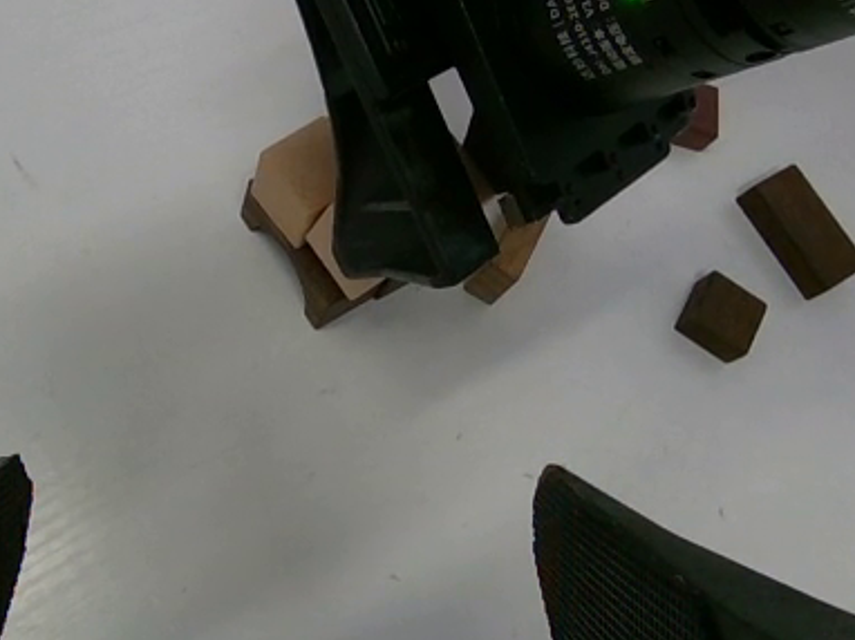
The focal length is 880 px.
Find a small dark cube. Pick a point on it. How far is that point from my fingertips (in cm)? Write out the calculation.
Where the fingertips would meet: pixel (275, 476), depth ≈ 14.9 cm
Small dark cube: pixel (724, 316), depth ≈ 38.6 cm
Ahead = object depth − fingertip depth = 38.6 − 14.9 = 23.7 cm
Right of the fingertips ≈ 18.9 cm
Down from the fingertips ≈ -4.2 cm
Distance = √(ahead² + right² + down²) = √(23.7² + 18.9² + (-4.2)²) = 30.6 cm
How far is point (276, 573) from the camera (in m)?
0.331
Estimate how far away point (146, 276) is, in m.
0.355
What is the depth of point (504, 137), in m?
0.217
